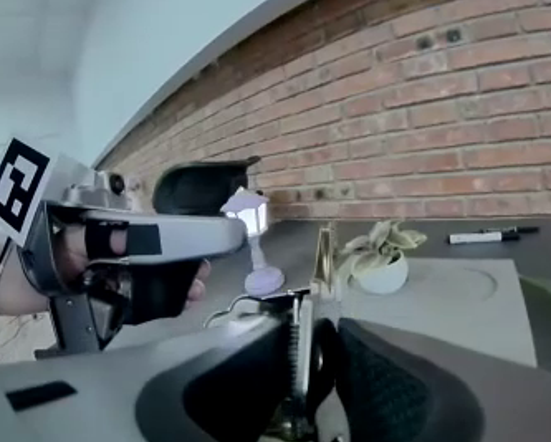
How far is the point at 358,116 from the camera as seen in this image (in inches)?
24.51

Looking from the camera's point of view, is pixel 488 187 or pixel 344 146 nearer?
pixel 488 187

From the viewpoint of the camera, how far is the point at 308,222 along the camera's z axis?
32.48 inches

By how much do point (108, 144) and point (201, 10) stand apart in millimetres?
1684

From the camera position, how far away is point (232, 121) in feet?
3.22

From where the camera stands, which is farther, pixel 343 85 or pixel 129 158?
pixel 129 158

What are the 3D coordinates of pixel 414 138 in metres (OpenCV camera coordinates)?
(0.344, -0.204, 0.540)

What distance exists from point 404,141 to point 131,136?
6.658 ft

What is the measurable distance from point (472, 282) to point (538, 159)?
0.41m

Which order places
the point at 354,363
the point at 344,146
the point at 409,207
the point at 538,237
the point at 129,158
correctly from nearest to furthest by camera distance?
the point at 354,363, the point at 538,237, the point at 409,207, the point at 344,146, the point at 129,158

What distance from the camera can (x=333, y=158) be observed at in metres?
0.72

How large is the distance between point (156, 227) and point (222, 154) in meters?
1.01

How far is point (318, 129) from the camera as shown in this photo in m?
0.72

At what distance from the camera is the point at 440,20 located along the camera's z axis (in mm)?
393

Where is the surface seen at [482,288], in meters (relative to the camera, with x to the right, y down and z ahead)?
(0.227, 0.082, 0.221)

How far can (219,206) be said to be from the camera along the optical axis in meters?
0.68

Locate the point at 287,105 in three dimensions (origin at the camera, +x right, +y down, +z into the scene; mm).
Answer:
(32, -382, 774)

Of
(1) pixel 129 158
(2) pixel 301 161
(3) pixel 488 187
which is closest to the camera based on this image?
(3) pixel 488 187

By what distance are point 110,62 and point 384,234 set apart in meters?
2.17

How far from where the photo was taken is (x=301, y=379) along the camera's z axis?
0.10m

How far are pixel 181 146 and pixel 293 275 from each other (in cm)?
112.4

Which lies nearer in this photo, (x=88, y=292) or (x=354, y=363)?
(x=354, y=363)

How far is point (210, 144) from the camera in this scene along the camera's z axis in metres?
1.12
